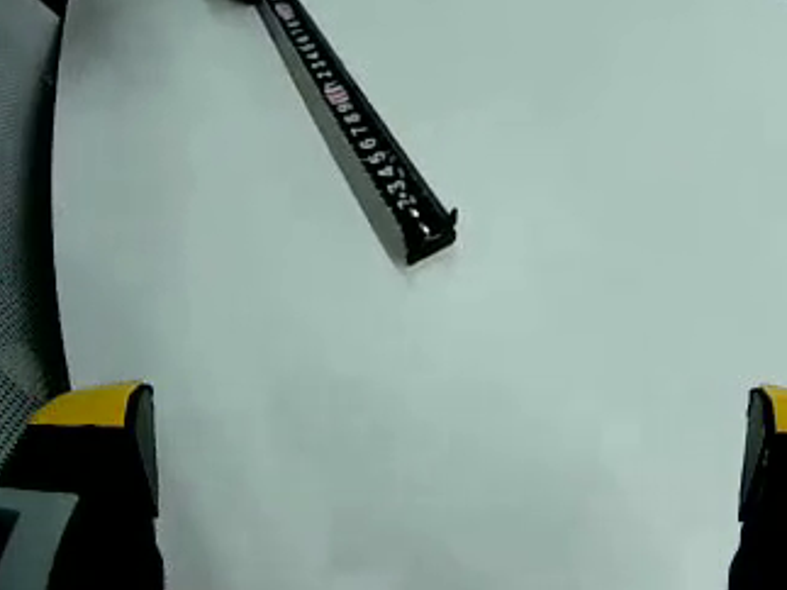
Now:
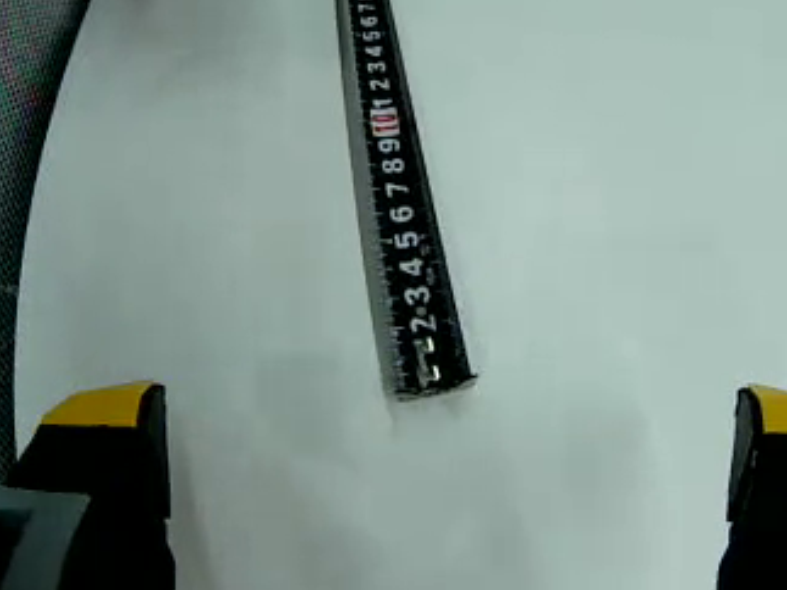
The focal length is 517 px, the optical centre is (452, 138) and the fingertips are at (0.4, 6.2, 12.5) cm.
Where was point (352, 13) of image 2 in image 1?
[291, 41]
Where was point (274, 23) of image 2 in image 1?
[222, 62]
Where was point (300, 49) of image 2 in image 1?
[252, 83]
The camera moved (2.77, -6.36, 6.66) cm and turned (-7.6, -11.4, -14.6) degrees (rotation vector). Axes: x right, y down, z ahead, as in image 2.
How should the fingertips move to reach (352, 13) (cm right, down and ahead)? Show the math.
Same point in image 1: (291, 41)
Lens distortion: too large to triangulate
Depth by eye ≈ 23.0 cm
Right of the camera ≈ -4.6 cm
Down from the camera ≈ -5.8 cm
From the fingertips = (right, down, depth) - fingertips = (-4.6, -5.8, 23.0) - (0.4, 6.2, 12.5) = (-5.0, -12.0, 10.5) cm
Between the fingers? no
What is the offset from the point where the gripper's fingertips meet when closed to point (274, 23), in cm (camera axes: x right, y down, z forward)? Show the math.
Same point in image 1: (222, 62)
Lens distortion: too large to triangulate
Depth by eye ≈ 23.8 cm
Right of the camera ≈ -8.7 cm
Down from the camera ≈ -5.7 cm
From the fingertips = (right, down, depth) - fingertips = (-8.7, -5.7, 23.8) - (0.4, 6.2, 12.5) = (-9.1, -11.9, 11.3) cm
Between the fingers? no
